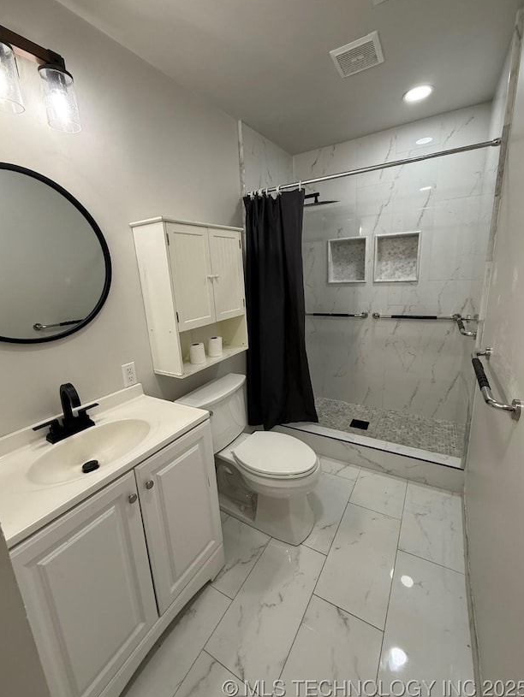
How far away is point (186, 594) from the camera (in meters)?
1.31

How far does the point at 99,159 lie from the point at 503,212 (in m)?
1.78

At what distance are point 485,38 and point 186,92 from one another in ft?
4.80

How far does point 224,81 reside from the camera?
161 centimetres

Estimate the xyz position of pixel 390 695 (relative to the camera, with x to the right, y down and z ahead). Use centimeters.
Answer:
(45, 122, 108)

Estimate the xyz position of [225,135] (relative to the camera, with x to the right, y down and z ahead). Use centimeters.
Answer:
(-24, -138, 193)

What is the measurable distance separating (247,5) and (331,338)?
89.3 inches

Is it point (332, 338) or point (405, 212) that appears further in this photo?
point (332, 338)

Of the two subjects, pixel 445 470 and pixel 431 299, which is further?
pixel 431 299

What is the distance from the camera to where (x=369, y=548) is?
1603 mm

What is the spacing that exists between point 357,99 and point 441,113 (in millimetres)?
725

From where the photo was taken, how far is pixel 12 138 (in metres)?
1.04

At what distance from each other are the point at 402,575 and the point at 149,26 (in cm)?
270

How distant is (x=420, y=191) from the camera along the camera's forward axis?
7.55 ft

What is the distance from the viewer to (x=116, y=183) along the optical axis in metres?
1.36

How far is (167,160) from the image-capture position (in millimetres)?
1579

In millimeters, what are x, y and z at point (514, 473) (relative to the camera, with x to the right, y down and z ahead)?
(710, 352, 865)

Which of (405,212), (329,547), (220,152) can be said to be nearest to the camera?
(329,547)

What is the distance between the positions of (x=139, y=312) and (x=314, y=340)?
1.89m

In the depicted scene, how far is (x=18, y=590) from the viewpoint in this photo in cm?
44

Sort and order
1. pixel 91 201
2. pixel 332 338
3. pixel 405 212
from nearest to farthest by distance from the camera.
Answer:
pixel 91 201 → pixel 405 212 → pixel 332 338

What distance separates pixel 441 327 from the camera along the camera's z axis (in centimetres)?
243

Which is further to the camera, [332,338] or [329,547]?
[332,338]
